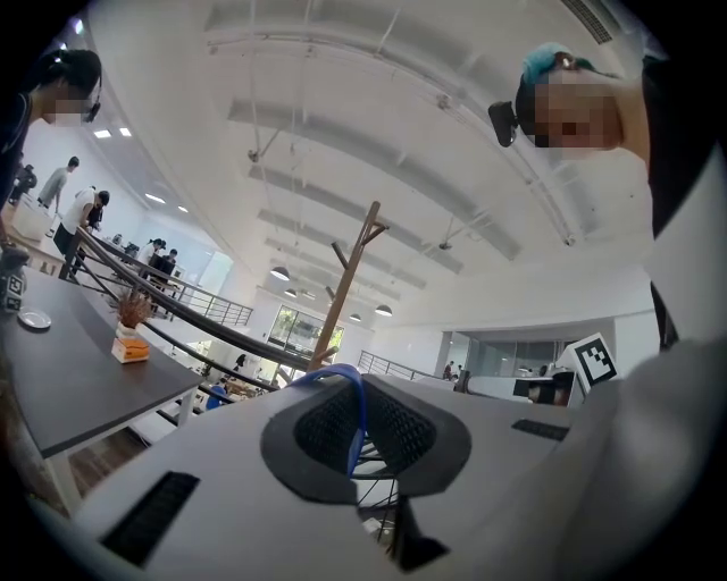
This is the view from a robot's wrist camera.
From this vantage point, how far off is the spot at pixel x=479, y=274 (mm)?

Looks like 3617 mm.

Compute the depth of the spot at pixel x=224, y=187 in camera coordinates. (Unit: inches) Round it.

106 in from the camera.

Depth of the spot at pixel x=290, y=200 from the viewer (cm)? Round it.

I'd estimate 356 cm.

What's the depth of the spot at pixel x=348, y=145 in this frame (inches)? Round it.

It's roughly 80 in from the lens.

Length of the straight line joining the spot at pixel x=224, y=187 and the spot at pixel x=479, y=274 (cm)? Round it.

It comes to 602 cm.

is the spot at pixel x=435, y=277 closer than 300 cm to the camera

No

